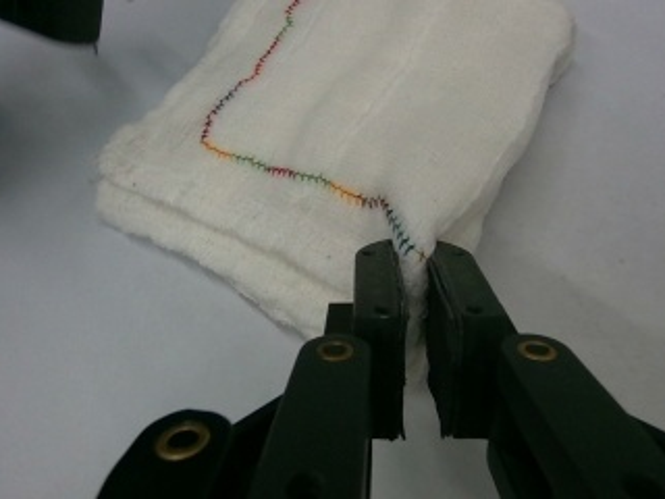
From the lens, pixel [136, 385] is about 14 centimetres away.
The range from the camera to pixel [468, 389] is 7 centimetres.
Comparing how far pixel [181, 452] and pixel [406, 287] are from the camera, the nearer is pixel [181, 452].
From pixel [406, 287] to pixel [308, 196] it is 4 centimetres.
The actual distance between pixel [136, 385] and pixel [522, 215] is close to 13 centimetres.
